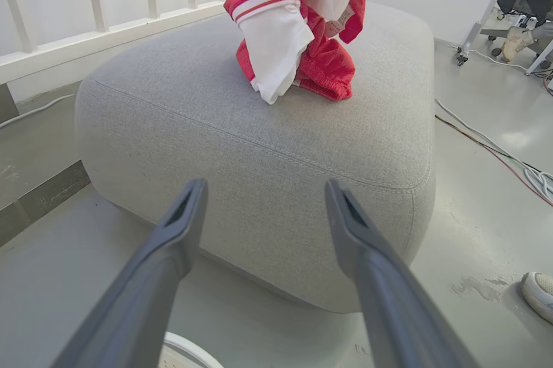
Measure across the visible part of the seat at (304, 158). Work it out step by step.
Physical size ≈ 51.7 cm
Edges: (83, 163), (434, 156)
Size in pixels = √((434 − 83)² + (163 − 156)²) = 351 px
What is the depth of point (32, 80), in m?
0.78
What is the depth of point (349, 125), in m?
0.36
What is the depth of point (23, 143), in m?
0.65
